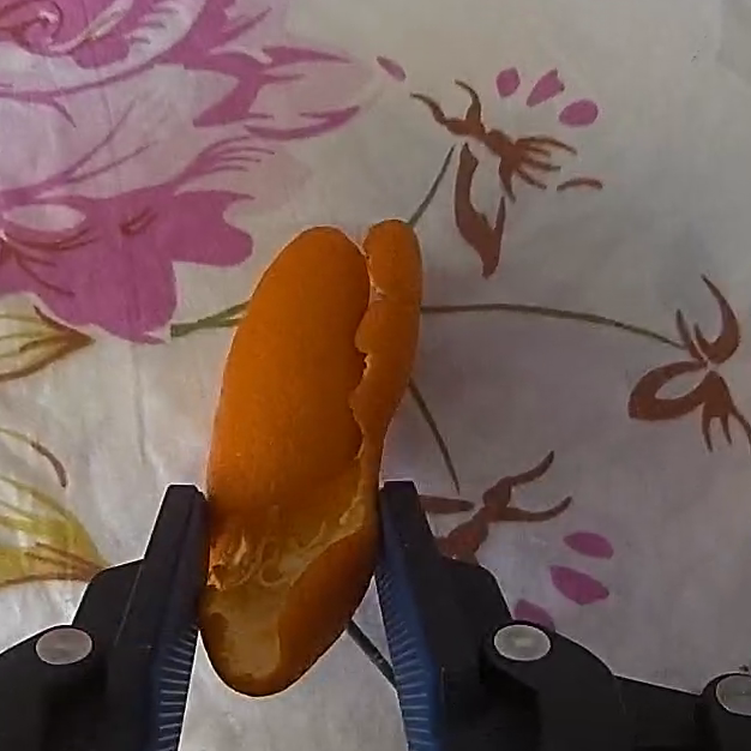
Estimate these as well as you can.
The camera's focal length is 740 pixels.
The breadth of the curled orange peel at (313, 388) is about 1.1 in.
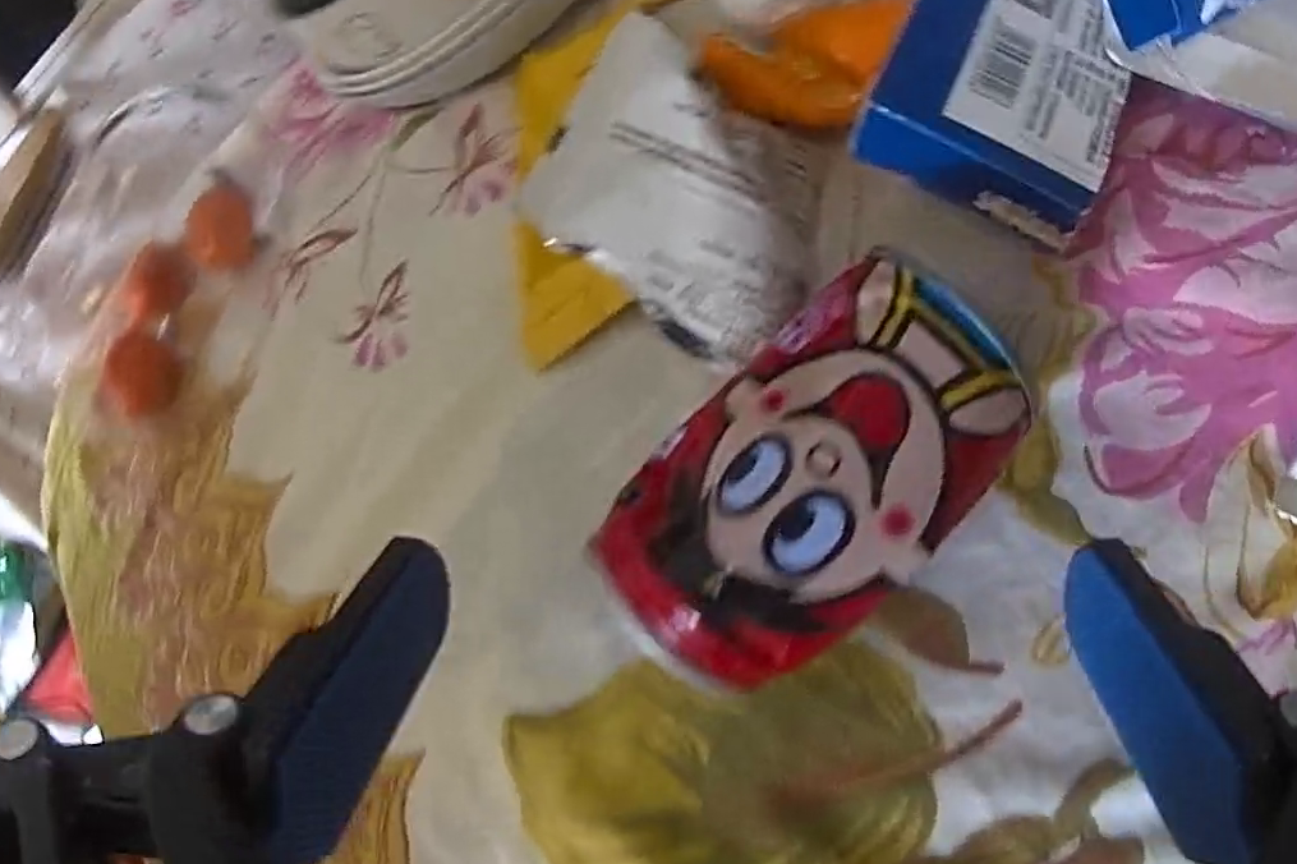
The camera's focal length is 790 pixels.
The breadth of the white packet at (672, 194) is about 2.0 in.
